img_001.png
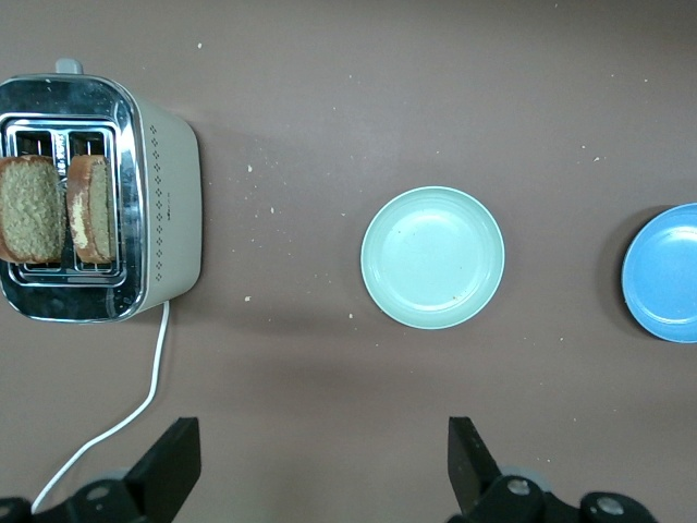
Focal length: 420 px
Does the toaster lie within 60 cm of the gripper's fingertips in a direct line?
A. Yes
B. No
A. Yes
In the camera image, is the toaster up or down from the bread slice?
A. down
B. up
B. up
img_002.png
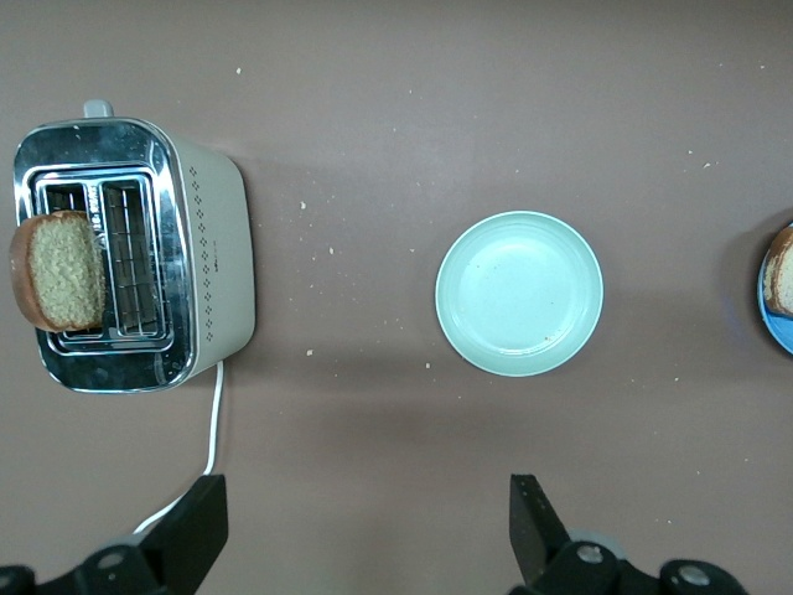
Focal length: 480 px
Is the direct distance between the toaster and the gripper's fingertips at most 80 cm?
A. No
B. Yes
B. Yes
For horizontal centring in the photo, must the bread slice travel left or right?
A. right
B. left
A. right
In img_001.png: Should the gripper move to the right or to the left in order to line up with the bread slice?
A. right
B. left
B. left
